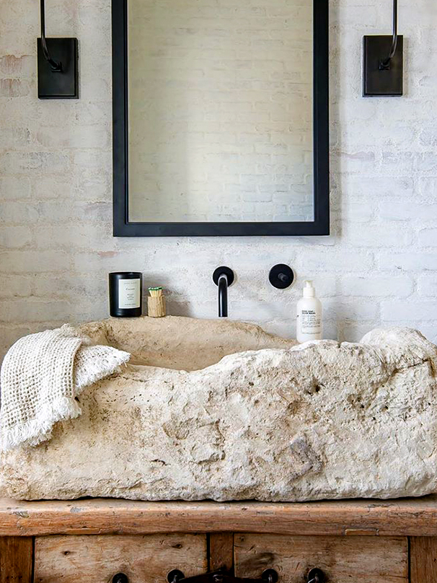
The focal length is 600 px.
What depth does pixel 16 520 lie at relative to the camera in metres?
1.03

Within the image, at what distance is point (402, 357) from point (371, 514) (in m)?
0.28

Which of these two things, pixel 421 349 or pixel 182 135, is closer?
pixel 421 349

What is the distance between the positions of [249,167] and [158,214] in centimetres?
28

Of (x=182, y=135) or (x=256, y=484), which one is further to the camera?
(x=182, y=135)

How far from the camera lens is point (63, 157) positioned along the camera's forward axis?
5.39 ft

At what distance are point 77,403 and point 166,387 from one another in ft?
0.52

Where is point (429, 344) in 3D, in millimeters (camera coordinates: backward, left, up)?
(-1097, -386, -98)

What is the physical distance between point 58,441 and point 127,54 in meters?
1.05

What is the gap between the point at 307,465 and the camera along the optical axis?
103cm

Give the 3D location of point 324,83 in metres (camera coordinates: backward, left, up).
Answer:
(-1.62, -0.28, 0.55)

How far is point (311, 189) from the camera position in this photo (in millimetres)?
1629

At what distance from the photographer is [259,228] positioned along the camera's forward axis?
5.32 ft

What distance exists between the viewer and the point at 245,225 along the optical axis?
1.62 meters

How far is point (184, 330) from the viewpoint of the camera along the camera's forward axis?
152 cm

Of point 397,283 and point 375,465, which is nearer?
point 375,465

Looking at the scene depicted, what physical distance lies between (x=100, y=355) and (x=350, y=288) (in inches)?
31.9

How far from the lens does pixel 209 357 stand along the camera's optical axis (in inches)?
59.1

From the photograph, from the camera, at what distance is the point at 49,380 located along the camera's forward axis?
41.6 inches

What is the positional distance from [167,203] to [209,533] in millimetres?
882

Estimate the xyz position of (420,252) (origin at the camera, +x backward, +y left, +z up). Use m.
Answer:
(-1.66, -0.56, 0.10)
